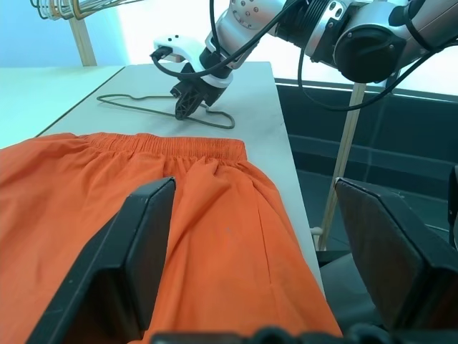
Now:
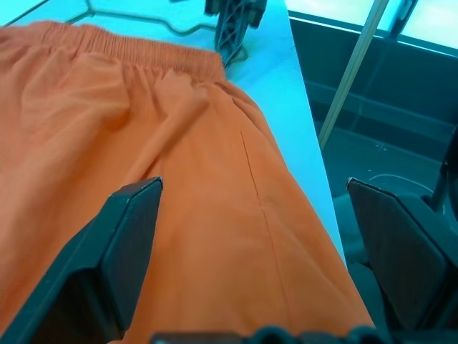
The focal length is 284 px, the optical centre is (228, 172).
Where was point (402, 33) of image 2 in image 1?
[397, 86]
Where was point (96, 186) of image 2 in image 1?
hidden
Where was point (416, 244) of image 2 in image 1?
on the gripper
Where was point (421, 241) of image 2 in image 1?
on the gripper
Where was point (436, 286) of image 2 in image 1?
on the gripper
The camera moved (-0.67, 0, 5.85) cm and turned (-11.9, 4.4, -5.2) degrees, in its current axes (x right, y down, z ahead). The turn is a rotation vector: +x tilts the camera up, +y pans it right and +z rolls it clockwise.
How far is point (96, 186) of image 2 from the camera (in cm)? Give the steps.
Match in image 1: hidden, so can't triangulate
Depth ≈ 16.3 cm
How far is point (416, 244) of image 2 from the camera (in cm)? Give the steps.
Match in image 1: it moves with the camera, so can't triangulate
Depth ≈ 6.8 cm
